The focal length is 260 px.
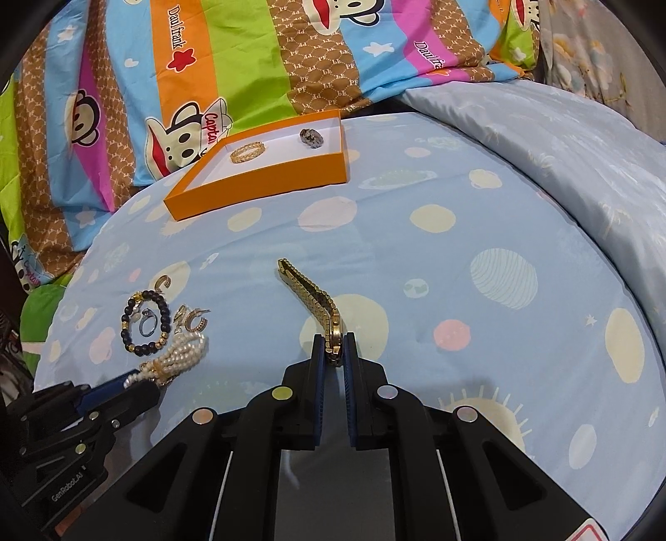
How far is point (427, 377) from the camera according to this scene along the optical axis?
4.33 inches

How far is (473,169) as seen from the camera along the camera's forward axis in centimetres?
21.7

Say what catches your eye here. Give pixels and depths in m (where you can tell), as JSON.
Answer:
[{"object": "gold watch", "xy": [316, 310], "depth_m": 0.142}, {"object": "folded pale blue quilt", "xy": [561, 167]}]

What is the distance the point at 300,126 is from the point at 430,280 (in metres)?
0.348

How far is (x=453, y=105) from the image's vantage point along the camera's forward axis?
283 mm

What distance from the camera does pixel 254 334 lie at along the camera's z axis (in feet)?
0.471

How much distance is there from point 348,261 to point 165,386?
14.6cm

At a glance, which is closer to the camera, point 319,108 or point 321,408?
point 321,408

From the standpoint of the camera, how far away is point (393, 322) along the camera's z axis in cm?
13.3

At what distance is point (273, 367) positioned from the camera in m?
0.128

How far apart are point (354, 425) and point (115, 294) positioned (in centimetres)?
27.8

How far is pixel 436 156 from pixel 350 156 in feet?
0.322

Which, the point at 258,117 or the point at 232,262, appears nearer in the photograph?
the point at 232,262

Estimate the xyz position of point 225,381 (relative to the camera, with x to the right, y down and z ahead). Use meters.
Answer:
(-0.060, 0.057, 0.126)

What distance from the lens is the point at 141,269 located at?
0.218m

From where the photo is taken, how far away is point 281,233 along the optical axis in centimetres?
19.9

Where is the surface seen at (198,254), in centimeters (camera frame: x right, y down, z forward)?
(-12.1, -2.3, 20.7)

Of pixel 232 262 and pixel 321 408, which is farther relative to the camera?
pixel 232 262
